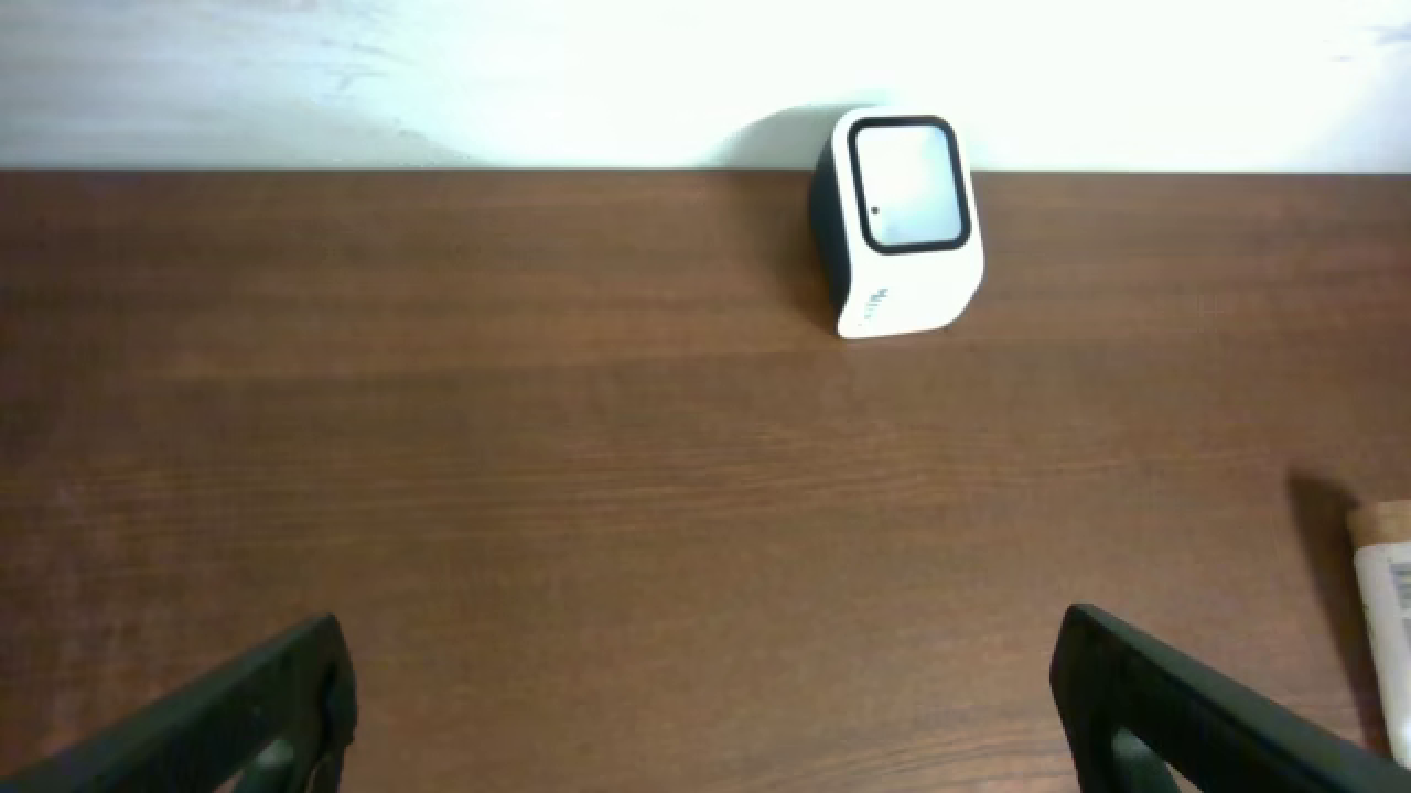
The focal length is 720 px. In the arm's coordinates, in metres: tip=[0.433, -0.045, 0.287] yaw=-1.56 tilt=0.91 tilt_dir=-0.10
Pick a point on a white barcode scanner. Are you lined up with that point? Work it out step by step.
White barcode scanner: at (894, 219)
Where the gripper would land if it went straight down: (620, 719)
Error right in the picture: about 0.147 m
Error up in the picture: about 0.282 m
Picture right, in the arm's axes = (cos(yaw), sin(yaw)) = (cos(-1.56), sin(-1.56)) = (0.011, -1.000)
Picture up, in the arm's axes = (-sin(yaw), cos(yaw)) = (1.000, 0.011)
Move = error right * picture right + error up * picture up = 0.147 * (0.011, -1.000) + 0.282 * (1.000, 0.011) = (0.284, -0.144) m
Target = tip + move = (0.433, -0.045) + (0.284, -0.144) = (0.717, -0.189) m
Distance to move = sqrt(0.284^2 + (-0.144)^2) = 0.318 m
Lined up (within 0.02 m)? 0.318 >= 0.02, so no
